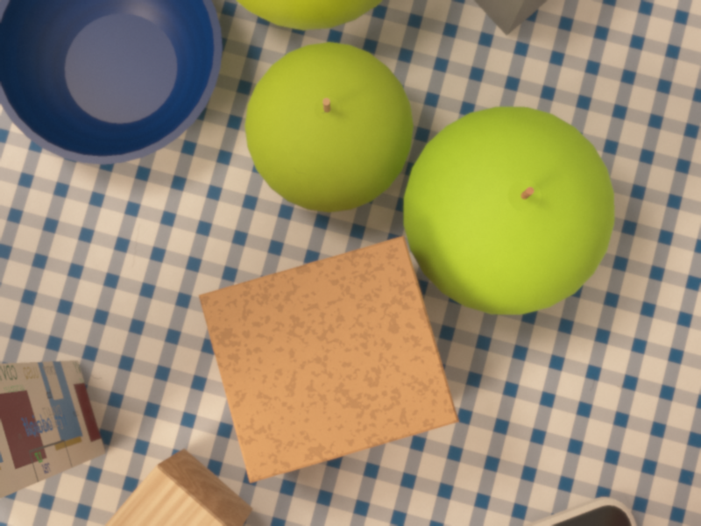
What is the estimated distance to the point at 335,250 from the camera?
38.6cm

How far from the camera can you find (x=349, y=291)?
0.317m

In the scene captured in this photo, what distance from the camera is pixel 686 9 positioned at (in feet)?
1.292

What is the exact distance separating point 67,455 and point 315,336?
9.8 cm

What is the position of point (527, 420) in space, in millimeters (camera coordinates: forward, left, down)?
(379, -71, 63)

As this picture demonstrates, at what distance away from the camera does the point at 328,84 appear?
0.333m

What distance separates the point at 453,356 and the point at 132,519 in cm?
13.8

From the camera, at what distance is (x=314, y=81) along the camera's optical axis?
0.334 m

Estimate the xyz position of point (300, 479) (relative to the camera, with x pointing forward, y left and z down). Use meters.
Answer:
(0.377, 0.020, 0.086)

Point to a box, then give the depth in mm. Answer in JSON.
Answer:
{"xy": [328, 358], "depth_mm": 315}

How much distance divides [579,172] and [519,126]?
0.026 m

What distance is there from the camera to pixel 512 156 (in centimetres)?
31.9

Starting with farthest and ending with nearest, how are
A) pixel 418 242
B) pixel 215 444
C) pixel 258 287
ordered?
pixel 215 444 → pixel 418 242 → pixel 258 287

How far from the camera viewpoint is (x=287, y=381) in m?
0.314

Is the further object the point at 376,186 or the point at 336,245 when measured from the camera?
the point at 336,245

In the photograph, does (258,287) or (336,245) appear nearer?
(258,287)

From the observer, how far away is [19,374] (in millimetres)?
311

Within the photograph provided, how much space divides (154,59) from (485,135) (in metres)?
0.147
